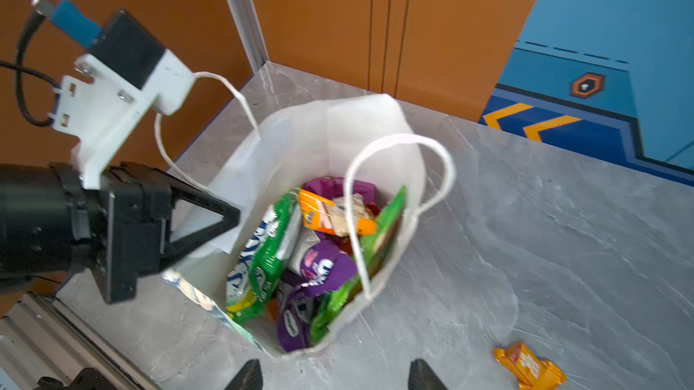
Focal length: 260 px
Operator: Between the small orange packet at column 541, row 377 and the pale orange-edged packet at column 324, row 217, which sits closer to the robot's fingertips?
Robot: pale orange-edged packet
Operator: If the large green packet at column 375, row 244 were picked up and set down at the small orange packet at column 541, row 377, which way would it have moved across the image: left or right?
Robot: right
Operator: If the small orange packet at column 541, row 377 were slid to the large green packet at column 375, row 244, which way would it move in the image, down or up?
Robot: up
